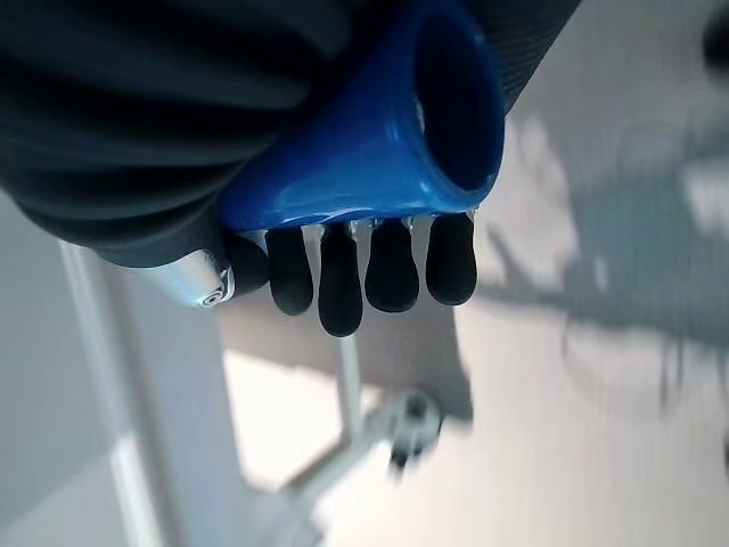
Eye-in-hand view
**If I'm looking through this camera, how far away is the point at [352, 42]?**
Depth: 0.059 metres.

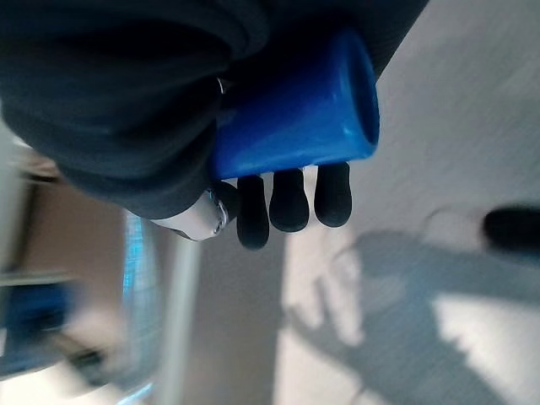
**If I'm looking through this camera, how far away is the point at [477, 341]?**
Depth: 0.190 metres.

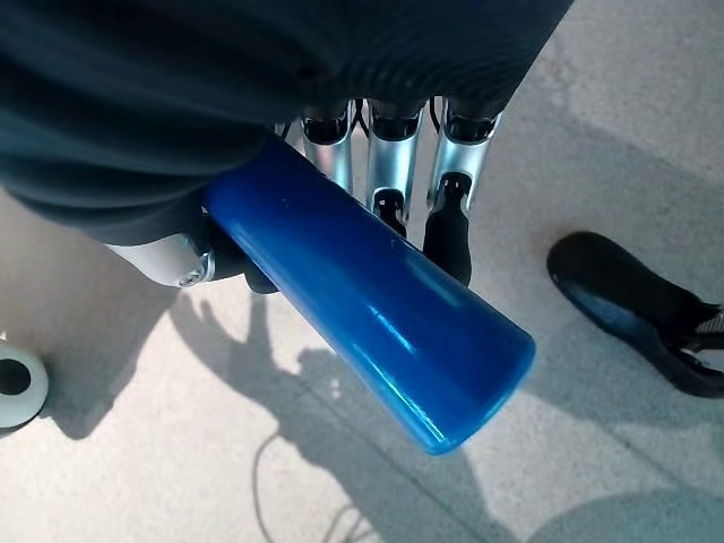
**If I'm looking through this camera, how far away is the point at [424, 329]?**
Depth: 0.081 metres.

